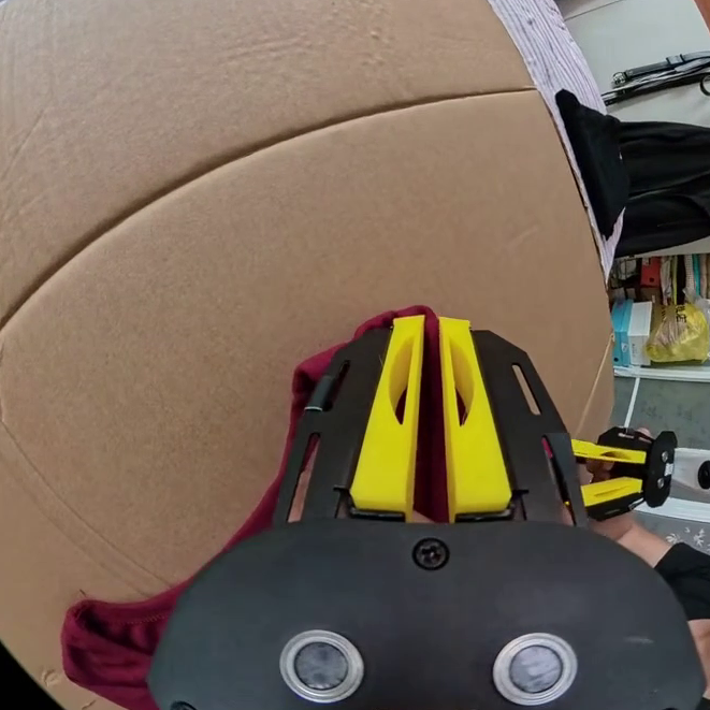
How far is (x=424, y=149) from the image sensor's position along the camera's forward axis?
0.22 m

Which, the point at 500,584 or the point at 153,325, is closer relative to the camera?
the point at 500,584

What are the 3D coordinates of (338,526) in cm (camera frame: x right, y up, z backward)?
(-0.5, -3.5, -5.8)

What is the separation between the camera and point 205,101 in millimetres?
132

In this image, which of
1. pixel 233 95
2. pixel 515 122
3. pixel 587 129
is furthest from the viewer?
pixel 587 129

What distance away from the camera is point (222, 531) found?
0.536 feet

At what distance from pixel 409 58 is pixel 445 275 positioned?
0.719ft

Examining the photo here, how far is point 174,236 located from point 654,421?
240.7 centimetres

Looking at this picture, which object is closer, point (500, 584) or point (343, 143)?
point (500, 584)

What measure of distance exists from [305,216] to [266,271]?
0.140 ft

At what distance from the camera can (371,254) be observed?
203mm

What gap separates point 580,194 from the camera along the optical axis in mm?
401

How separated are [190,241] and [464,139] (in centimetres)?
26.9

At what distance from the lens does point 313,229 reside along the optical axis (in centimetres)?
18.0

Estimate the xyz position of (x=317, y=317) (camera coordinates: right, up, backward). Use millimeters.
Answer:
(-24, 23, -188)

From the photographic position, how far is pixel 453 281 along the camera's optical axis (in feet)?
0.81

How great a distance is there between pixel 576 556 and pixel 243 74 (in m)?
0.27

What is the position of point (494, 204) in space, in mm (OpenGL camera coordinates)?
(143, 159, -270)

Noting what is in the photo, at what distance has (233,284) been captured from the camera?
6.34 inches

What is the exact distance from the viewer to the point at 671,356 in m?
1.30

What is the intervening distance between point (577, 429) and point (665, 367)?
2031 millimetres

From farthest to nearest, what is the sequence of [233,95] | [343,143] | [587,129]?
[587,129]
[343,143]
[233,95]

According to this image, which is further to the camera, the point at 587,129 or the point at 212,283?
the point at 587,129
